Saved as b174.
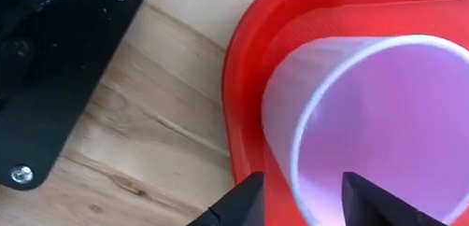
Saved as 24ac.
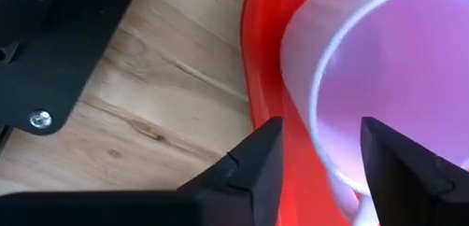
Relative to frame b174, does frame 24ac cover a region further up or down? Down
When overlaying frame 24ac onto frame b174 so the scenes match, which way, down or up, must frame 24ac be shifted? Down
